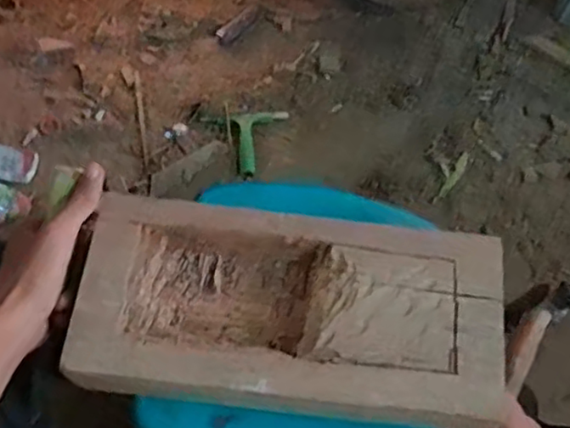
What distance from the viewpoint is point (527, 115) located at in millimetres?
1179

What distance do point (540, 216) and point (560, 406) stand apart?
31.1cm

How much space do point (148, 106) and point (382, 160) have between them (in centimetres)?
42.6

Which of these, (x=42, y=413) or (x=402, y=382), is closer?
(x=402, y=382)

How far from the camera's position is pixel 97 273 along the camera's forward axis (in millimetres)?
451

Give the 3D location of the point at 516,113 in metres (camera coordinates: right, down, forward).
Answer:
(0.427, -0.185, 1.182)

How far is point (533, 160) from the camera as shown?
1.133m

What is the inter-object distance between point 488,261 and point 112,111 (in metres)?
0.851

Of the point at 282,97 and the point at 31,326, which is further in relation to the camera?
the point at 282,97

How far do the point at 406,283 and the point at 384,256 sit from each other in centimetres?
2.6

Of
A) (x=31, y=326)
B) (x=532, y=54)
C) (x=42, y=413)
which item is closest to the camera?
(x=31, y=326)

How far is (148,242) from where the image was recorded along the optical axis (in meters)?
0.469

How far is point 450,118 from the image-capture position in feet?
3.824

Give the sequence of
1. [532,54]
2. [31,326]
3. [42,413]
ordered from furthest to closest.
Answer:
1. [532,54]
2. [42,413]
3. [31,326]

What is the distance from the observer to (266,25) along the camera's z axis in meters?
1.254

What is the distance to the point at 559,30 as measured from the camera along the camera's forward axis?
1.284 m

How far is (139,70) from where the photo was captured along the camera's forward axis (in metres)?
1.190

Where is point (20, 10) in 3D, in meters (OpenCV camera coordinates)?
(-0.498, -0.383, 1.231)

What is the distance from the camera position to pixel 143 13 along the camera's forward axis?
124.1 centimetres

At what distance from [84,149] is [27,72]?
214 millimetres

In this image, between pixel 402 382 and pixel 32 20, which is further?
pixel 32 20

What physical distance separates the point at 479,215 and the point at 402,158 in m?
0.165

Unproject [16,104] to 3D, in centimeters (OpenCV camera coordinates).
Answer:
(-47.6, -19.3, 115.0)
